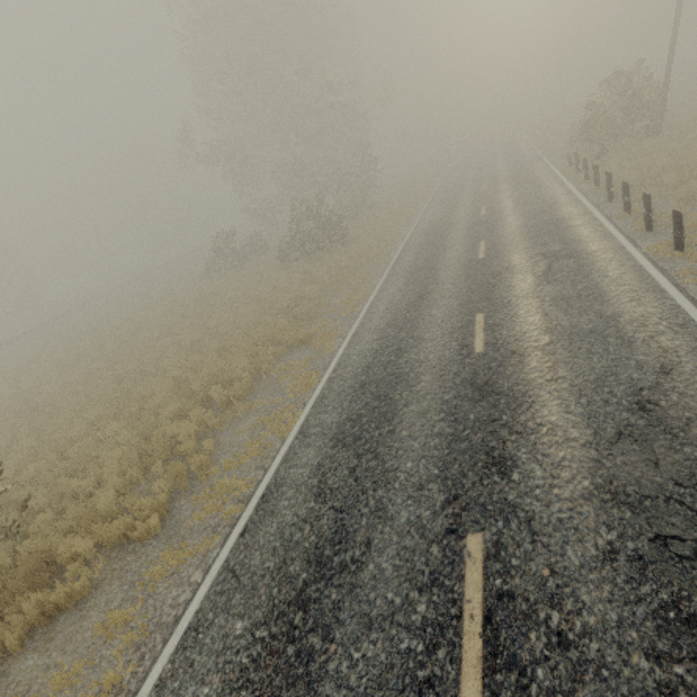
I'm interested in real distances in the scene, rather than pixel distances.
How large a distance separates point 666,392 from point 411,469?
12.2ft

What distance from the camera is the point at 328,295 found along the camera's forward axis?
20662mm

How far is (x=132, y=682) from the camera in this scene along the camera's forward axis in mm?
5449

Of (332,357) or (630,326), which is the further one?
(332,357)

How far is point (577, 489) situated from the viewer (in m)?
6.02

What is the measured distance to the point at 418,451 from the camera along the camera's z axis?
305 inches

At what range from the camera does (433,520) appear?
621 cm

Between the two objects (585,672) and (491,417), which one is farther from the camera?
(491,417)

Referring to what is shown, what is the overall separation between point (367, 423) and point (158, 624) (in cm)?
471

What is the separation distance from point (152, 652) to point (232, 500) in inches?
119

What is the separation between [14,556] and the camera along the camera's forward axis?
8804mm

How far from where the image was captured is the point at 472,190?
31720 mm

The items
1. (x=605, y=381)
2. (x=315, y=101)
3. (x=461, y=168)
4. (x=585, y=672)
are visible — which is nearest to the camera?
(x=585, y=672)

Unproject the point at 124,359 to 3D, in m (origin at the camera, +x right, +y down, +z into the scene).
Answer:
(-10.20, 0.55, 22.10)

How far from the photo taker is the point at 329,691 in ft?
14.6

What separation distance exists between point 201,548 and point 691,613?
20.1ft

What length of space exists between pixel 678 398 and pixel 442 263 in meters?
11.4

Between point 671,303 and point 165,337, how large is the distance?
1818 centimetres

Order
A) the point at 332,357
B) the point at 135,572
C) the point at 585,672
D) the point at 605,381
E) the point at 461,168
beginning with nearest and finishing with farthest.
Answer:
the point at 585,672 < the point at 135,572 < the point at 605,381 < the point at 332,357 < the point at 461,168

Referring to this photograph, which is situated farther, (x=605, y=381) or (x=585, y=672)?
(x=605, y=381)
